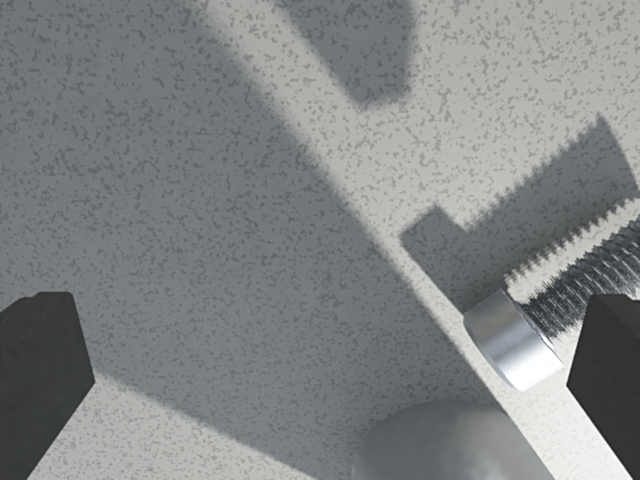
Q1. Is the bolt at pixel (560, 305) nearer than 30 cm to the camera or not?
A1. yes

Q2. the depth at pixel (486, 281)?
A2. approximately 12.7 cm

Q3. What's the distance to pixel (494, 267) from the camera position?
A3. approximately 12.5 cm

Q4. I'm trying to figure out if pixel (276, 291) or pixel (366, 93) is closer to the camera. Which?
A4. pixel (366, 93)

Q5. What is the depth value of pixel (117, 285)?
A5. approximately 12.5 cm

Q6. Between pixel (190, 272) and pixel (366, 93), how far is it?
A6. approximately 6.8 cm

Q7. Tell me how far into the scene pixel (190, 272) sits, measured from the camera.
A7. approximately 12.4 cm

